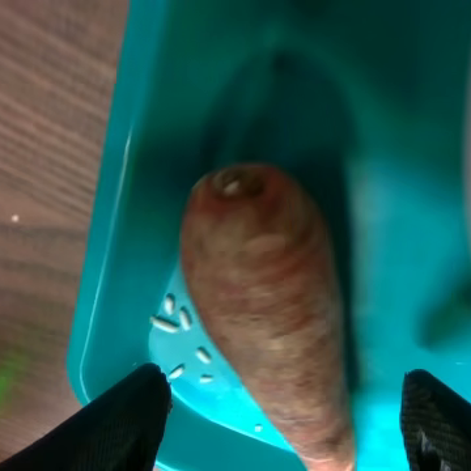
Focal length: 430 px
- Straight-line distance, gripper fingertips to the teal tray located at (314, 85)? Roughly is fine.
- Approximately 0.06 m
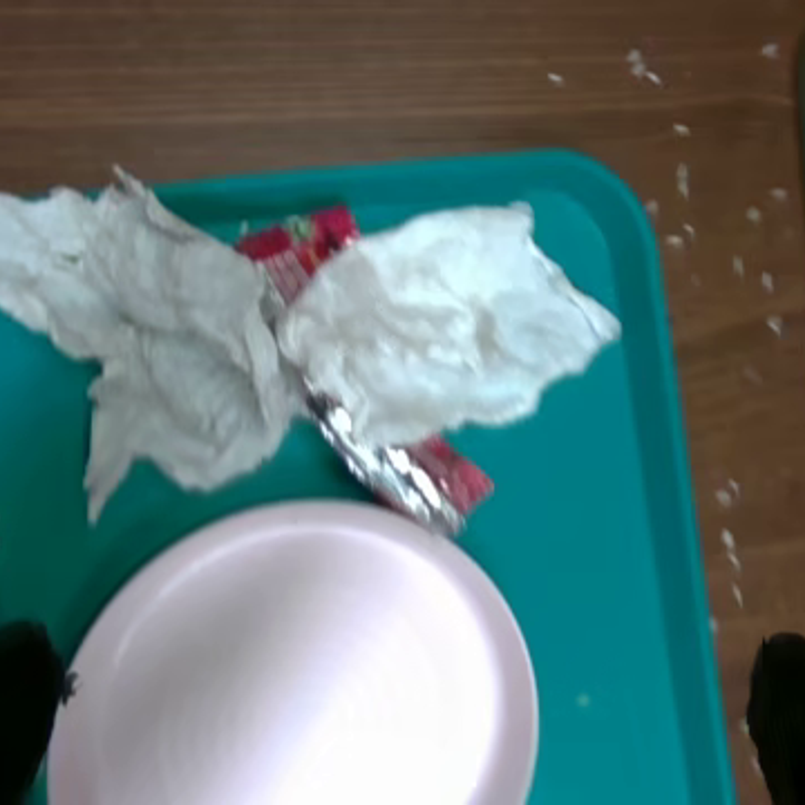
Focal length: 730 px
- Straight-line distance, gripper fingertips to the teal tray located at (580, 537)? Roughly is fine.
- Approximately 0.25 m
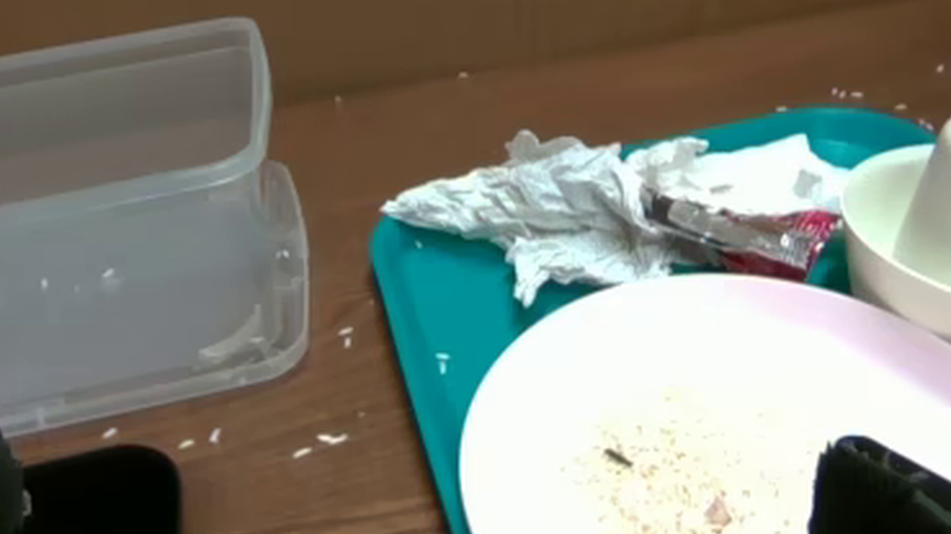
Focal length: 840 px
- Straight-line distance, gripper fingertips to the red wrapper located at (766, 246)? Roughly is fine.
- Approximately 0.29 m
